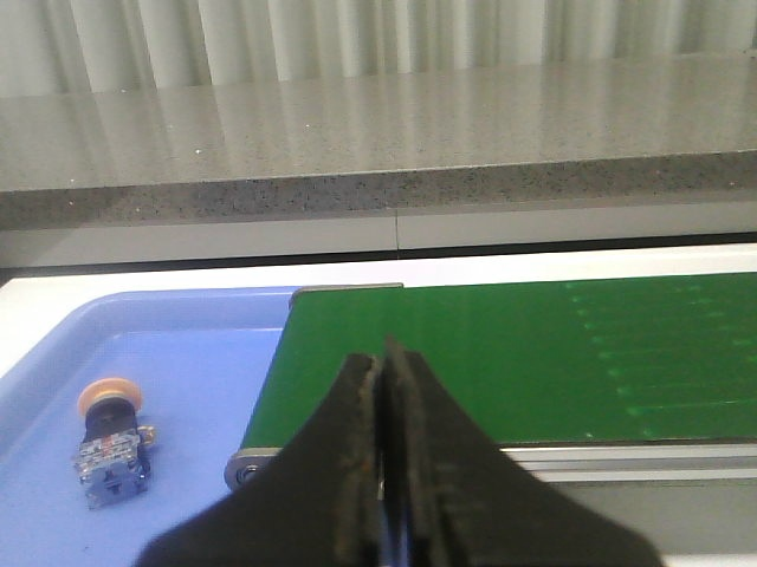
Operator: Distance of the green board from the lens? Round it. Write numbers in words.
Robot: thirty-one centimetres
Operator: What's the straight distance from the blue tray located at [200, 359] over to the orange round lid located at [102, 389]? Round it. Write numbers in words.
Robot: nine centimetres
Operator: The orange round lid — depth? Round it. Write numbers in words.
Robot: thirty-eight centimetres
